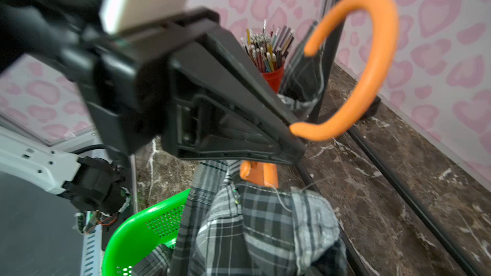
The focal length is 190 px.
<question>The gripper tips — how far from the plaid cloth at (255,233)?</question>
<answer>I'd put it at 16 mm.</answer>
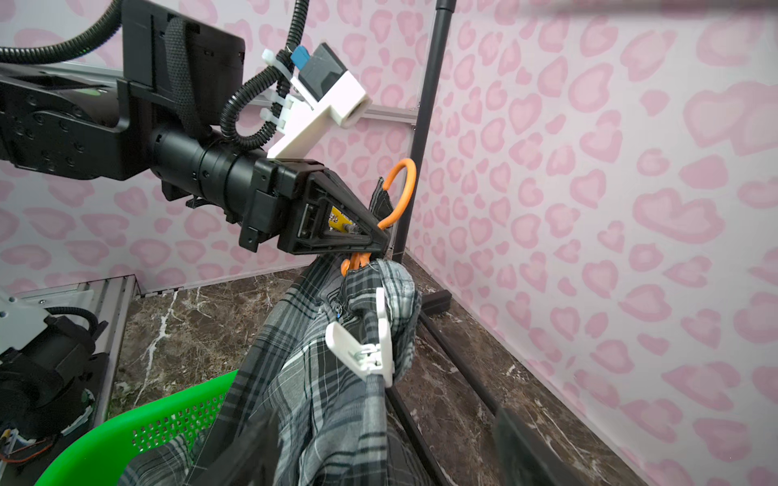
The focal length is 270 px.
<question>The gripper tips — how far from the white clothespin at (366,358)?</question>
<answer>I'd put it at 59 mm.</answer>
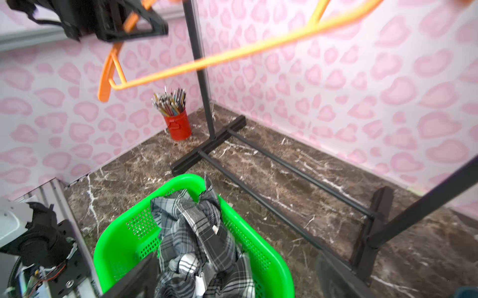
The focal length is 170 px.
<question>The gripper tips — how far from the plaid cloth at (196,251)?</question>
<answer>I'd put it at 243 mm.</answer>
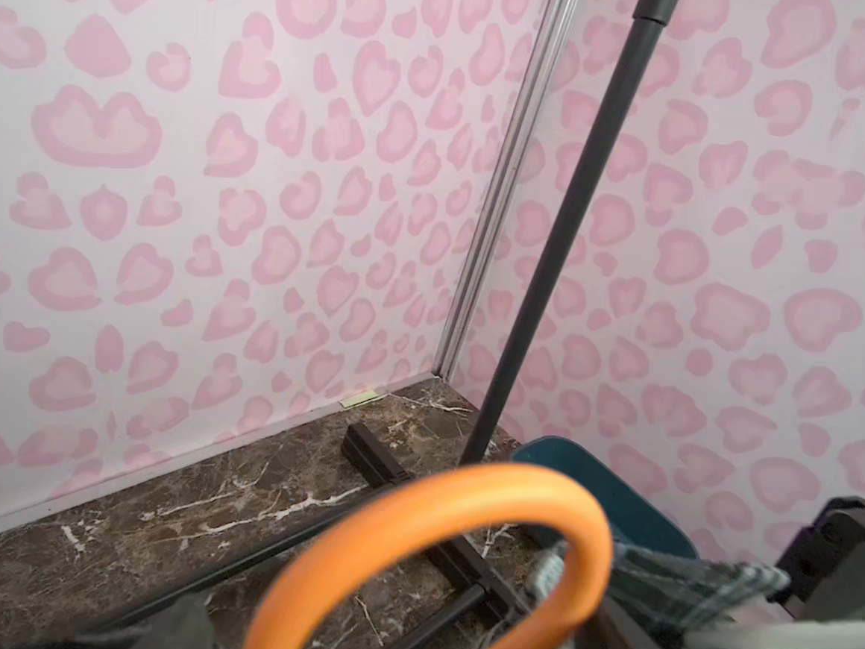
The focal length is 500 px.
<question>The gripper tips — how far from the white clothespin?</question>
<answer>I'd put it at 120 mm.</answer>
